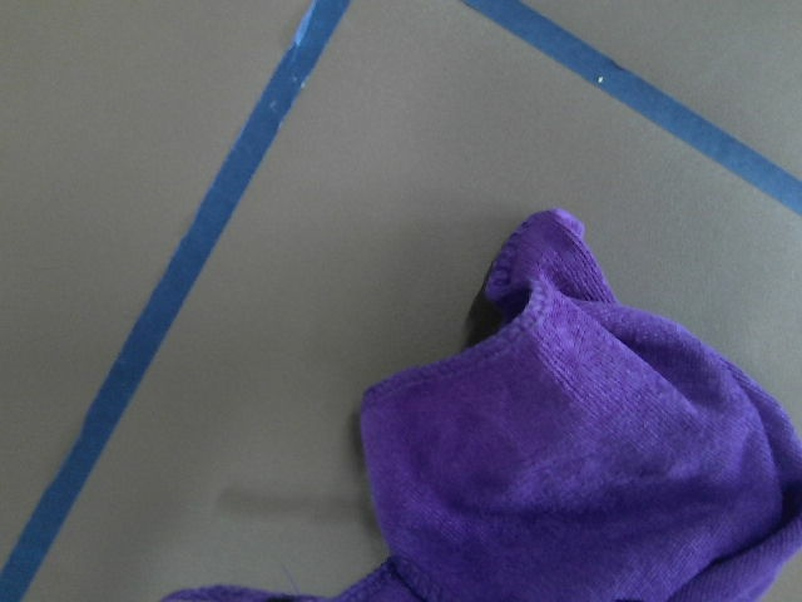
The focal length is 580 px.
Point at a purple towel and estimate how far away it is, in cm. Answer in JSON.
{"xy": [583, 458], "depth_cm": 17.0}
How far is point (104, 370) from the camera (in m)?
0.186
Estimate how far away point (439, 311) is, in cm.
19.6
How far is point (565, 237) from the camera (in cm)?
17.9
